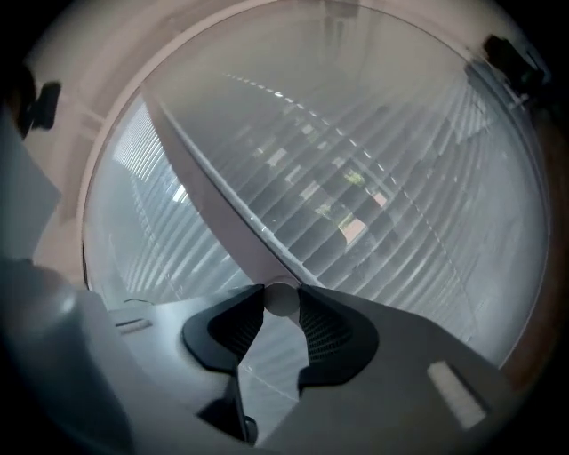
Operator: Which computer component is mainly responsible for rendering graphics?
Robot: The GPU (graphics processing unit)
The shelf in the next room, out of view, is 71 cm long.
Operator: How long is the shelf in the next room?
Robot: 71 cm
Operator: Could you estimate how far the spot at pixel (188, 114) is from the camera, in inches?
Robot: 5.4 inches.
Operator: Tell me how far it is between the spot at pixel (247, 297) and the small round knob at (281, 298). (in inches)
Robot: 1.1 inches.
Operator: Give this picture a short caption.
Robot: Gripper holding a knob by a clear, round surface
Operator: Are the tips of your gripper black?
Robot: Yes, they are black.
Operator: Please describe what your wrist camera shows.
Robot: Two black-tipped gripper fingers are closed around a small round knob, in front of a large, round, shiny transparent surface with reflections of light stripes.
